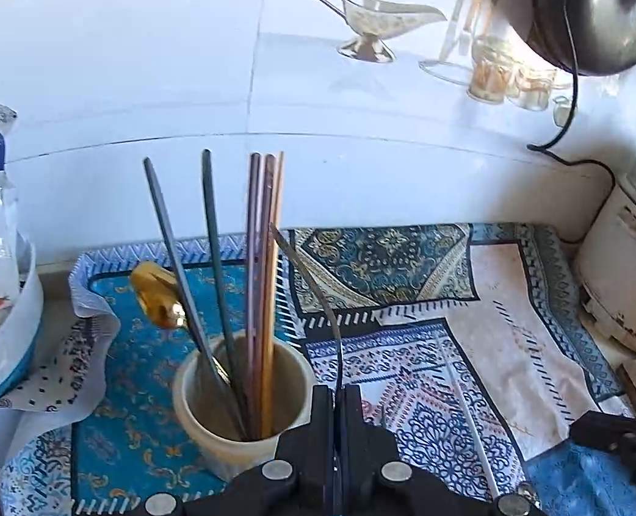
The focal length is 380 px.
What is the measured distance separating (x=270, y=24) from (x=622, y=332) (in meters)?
0.591

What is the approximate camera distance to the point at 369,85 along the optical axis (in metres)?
0.327

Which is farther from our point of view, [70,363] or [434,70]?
[434,70]

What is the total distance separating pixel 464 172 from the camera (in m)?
0.421

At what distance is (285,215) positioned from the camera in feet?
1.318

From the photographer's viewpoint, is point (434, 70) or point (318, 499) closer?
point (318, 499)

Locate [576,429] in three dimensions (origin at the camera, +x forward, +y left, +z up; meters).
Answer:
(0.189, -0.175, -0.111)

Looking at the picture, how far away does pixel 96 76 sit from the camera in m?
0.250

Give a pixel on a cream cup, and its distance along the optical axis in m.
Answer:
(240,398), 0.244 m

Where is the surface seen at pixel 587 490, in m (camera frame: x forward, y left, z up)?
(0.256, -0.280, -0.232)

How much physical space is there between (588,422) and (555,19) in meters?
0.358

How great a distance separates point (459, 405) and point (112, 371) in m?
0.344

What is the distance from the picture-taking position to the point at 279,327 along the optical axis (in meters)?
0.381

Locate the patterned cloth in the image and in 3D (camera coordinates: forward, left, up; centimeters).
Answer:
(490, 301), at (46.8, -23.3, -5.4)

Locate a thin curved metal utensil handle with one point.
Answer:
(326, 307)

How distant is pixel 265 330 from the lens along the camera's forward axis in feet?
0.800

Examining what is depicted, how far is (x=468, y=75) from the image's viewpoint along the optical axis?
33.7cm

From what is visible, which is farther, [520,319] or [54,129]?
[520,319]

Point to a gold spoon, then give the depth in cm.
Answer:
(157, 291), 22.0 cm

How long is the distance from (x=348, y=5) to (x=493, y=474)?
0.437 meters

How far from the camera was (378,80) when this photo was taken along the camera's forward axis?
0.326m
